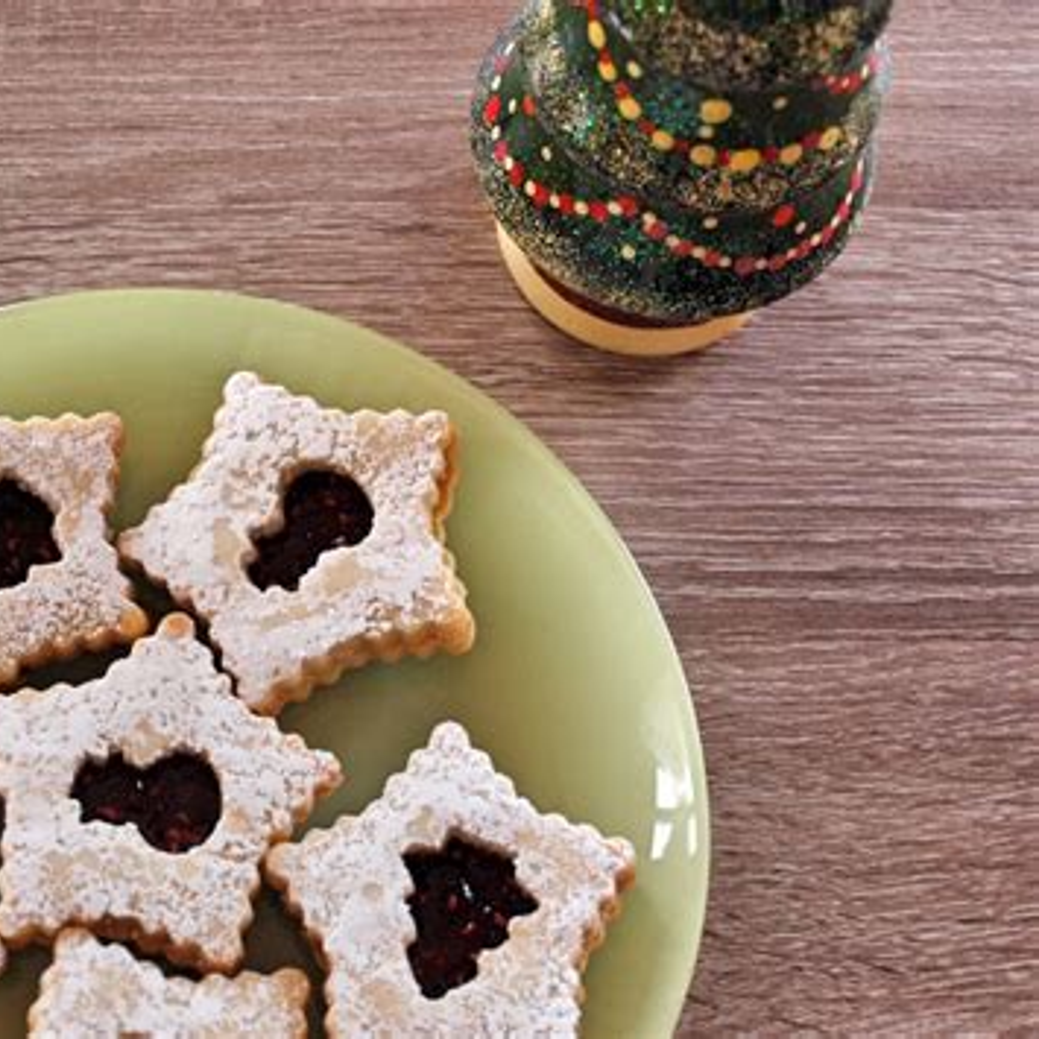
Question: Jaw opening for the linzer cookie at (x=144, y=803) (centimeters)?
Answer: 5.9 cm

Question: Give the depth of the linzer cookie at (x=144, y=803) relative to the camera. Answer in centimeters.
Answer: 49.3 cm

